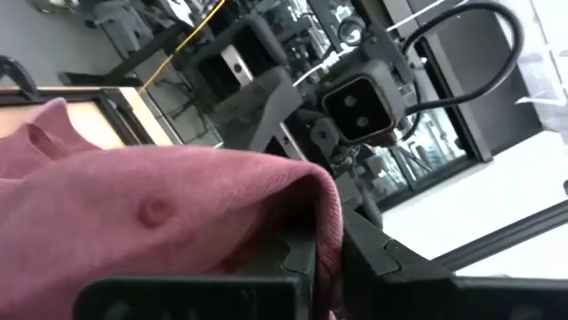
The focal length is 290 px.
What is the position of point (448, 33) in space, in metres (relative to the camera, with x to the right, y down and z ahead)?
(1.704, -1.361, 2.995)

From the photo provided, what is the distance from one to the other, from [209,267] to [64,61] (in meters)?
2.348

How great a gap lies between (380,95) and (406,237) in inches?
127.37

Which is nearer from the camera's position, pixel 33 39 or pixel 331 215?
pixel 331 215

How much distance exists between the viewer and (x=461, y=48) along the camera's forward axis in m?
3.013

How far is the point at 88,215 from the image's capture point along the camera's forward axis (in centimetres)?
8.6

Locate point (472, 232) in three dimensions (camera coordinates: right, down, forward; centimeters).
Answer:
(177.8, 66.4, 272.5)

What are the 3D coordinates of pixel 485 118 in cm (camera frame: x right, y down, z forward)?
(219.4, -48.6, 313.6)

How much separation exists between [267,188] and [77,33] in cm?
272.7

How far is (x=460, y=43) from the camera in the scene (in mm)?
3003

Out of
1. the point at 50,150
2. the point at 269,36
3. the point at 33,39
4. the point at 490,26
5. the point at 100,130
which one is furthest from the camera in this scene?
the point at 490,26

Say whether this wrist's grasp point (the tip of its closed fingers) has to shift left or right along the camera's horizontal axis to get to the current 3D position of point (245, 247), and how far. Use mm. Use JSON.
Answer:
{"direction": "left", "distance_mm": 23}

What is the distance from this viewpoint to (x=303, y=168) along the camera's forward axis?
82mm

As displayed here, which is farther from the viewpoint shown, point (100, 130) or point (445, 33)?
point (445, 33)

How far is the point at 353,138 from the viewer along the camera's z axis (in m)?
0.245

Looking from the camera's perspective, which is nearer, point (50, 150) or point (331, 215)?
point (331, 215)

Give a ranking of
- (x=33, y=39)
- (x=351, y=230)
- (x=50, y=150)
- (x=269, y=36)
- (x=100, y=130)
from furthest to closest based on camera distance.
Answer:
(x=33, y=39) → (x=100, y=130) → (x=50, y=150) → (x=269, y=36) → (x=351, y=230)

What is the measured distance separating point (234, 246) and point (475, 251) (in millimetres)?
715

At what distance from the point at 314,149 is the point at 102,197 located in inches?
6.44

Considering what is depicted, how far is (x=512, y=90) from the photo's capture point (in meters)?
3.053

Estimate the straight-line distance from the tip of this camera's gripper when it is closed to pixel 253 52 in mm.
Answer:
151

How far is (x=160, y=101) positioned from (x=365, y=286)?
2840mm

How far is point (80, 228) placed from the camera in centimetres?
8.5

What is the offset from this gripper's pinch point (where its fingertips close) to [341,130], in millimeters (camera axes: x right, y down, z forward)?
(36, -47, 133)

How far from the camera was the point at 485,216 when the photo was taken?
2.758m

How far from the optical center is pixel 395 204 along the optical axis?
347.3 centimetres

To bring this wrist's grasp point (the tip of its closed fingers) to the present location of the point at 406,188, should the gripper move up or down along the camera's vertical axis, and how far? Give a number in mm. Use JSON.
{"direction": "down", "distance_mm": 299}
